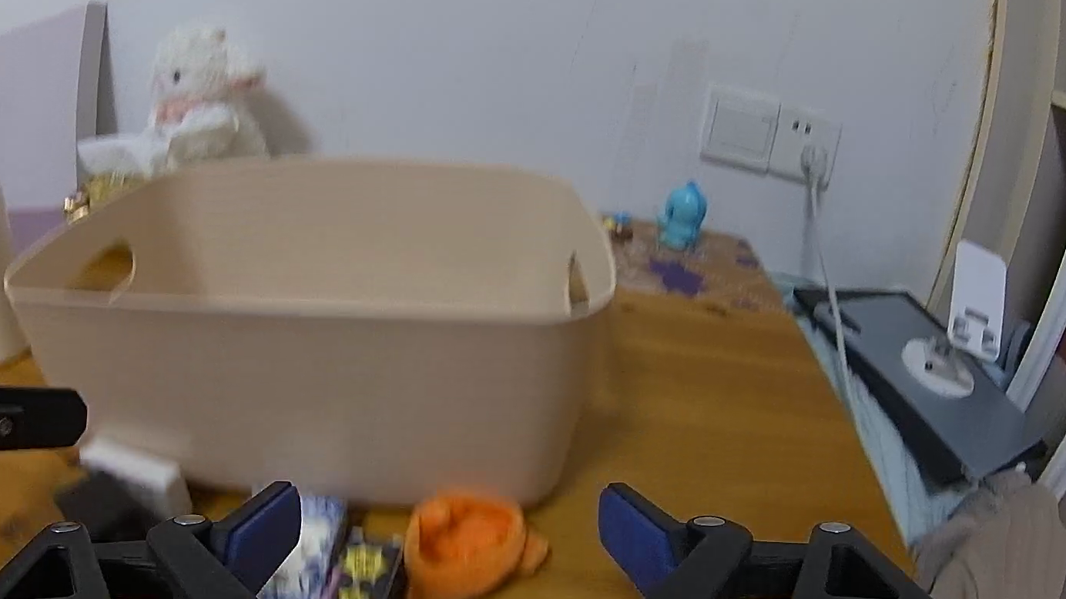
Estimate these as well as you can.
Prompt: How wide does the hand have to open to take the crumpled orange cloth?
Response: 5.5 centimeters

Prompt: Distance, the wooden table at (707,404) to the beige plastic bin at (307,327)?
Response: 26.9 centimeters

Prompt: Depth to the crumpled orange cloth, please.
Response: 22.9 centimeters

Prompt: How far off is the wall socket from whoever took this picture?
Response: 54.5 centimeters

